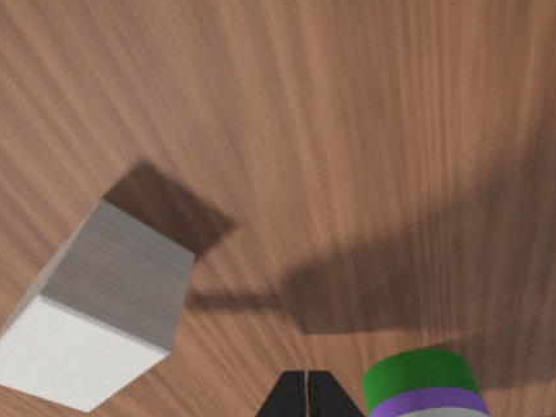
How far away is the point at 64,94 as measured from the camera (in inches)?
3.21

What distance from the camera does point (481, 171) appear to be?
93 millimetres

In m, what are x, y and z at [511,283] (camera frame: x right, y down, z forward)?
(0.076, 0.025, 0.119)

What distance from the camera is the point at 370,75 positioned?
0.079 m

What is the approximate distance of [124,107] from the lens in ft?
0.273

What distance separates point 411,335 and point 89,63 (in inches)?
5.17

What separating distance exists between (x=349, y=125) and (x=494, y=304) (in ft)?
0.287

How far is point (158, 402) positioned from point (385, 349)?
10.4cm

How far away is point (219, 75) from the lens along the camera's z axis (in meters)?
0.079

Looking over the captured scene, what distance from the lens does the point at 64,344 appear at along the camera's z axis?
81 mm

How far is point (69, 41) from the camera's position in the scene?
0.075 m

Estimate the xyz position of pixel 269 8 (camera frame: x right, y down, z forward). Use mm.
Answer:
(-2, -38, 71)

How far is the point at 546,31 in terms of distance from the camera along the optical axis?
0.073 m

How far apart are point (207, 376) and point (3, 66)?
0.418ft

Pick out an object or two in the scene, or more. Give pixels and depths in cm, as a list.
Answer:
- block (93, 313): 7.7 cm
